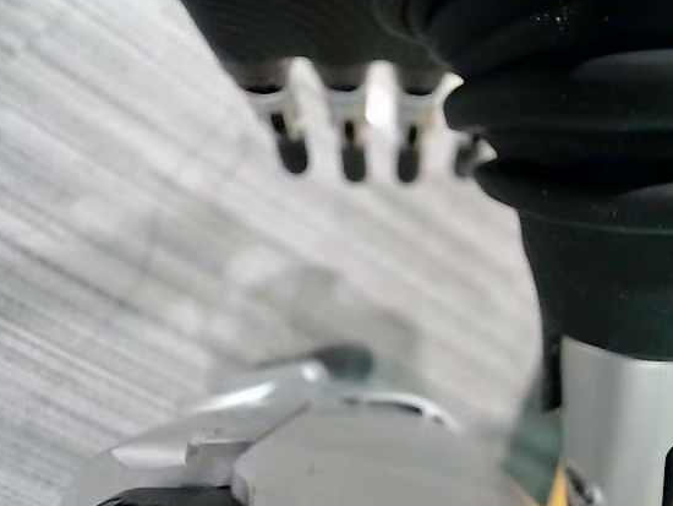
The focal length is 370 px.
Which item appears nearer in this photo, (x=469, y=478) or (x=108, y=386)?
(x=469, y=478)

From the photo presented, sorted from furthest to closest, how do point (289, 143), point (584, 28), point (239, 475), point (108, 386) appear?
point (108, 386)
point (289, 143)
point (239, 475)
point (584, 28)

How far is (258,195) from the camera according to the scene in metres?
0.552

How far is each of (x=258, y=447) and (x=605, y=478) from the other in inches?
3.29

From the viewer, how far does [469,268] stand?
619 millimetres

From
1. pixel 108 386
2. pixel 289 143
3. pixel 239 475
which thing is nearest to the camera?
pixel 239 475

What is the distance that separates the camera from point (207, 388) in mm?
484

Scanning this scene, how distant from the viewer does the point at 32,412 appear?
0.437 meters

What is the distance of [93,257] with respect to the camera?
1.590 ft

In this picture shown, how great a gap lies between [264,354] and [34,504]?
11.00 inches

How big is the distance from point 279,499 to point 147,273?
474mm

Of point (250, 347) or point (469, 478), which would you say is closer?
point (469, 478)

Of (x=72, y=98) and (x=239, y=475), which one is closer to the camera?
(x=239, y=475)

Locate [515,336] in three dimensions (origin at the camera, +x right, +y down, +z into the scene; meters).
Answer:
(0.311, 0.143, 0.616)

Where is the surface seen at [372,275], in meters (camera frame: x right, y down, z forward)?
(0.058, 0.034, 0.572)

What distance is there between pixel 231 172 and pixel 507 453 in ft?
1.993

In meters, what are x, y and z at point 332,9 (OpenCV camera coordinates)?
(-0.001, -0.052, 0.079)

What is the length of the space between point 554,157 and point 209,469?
12.5cm

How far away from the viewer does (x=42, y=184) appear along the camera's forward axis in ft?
1.592

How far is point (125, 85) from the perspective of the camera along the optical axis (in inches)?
21.01

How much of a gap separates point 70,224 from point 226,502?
500mm

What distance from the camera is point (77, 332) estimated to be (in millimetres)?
464

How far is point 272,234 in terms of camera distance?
1.791ft
